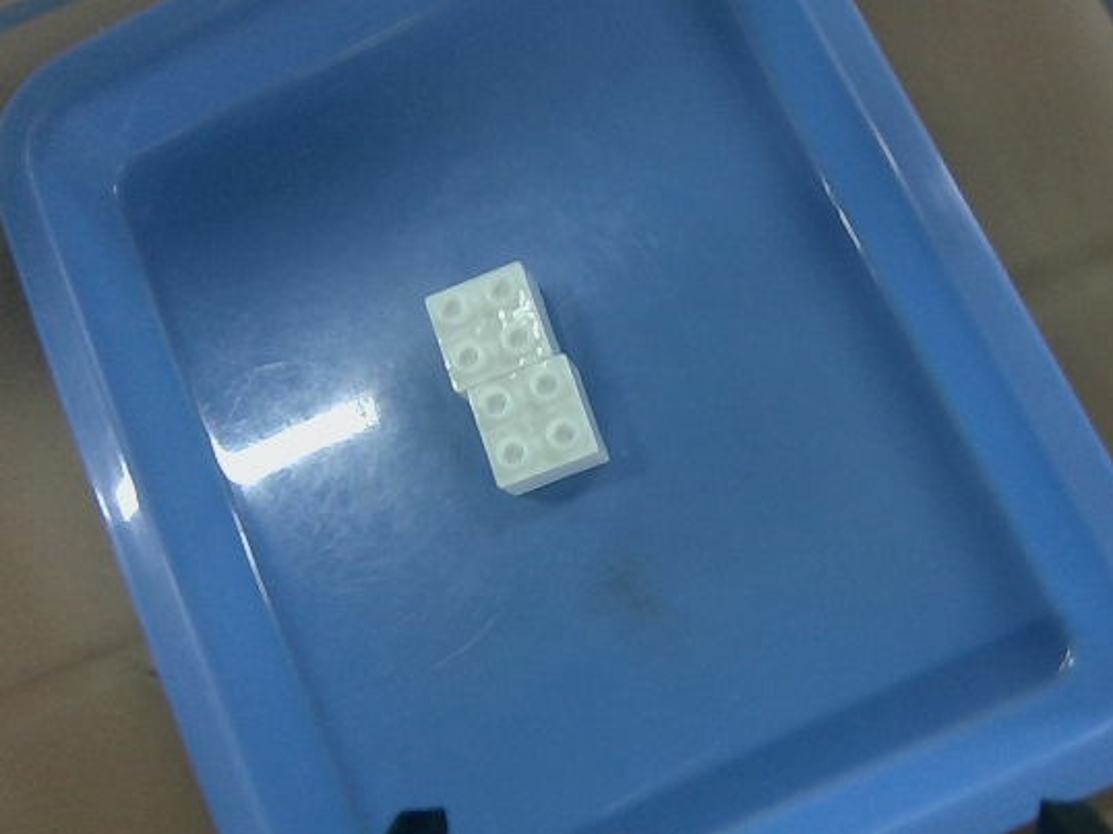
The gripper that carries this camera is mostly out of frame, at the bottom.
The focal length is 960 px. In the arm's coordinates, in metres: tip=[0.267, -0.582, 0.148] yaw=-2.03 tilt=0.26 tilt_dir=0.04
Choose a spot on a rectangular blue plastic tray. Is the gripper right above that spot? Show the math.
Rectangular blue plastic tray: at (710, 686)
Where the gripper would land: (766, 717)
Gap right in the picture ≈ -0.017 m
Gap up in the picture ≈ 0.010 m
Picture right, in the arm's axes = (cos(yaw), sin(yaw)) = (cos(-2.03), sin(-2.03)) = (-0.443, -0.896)
Picture up, in the arm's axes = (-sin(yaw), cos(yaw)) = (0.896, -0.443)
Move = gap right × picture right + gap up × picture up = -0.017 × (-0.443, -0.896) + 0.010 × (0.896, -0.443) = (0.016, 0.011) m
Target = tip + move = (0.267, -0.582) + (0.016, 0.011) = (0.283, -0.571) m
Distance to move = √(0.016² + 0.011²) = 0.019 m
Lined up (within 0.02 m)? 0.019 < 0.02, so yes
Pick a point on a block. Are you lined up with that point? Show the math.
Block: at (530, 412)
Where the gripper would land: (766, 717)
Gap right in the picture ≈ -0.070 m
Gap up in the picture ≈ 0.097 m
Picture right, in the arm's axes = (cos(yaw), sin(yaw)) = (cos(-2.03), sin(-2.03)) = (-0.443, -0.896)
Picture up, in the arm's axes = (-sin(yaw), cos(yaw)) = (0.896, -0.443)
Move = gap right × picture right + gap up × picture up = -0.070 × (-0.443, -0.896) + 0.097 × (0.896, -0.443) = (0.118, 0.020) m
Target = tip + move = (0.267, -0.582) + (0.118, 0.020) = (0.385, -0.562) m
Distance to move = √(0.118² + 0.020²) = 0.120 m
Lined up (within 0.02 m)? 0.120 ≥ 0.02, so no
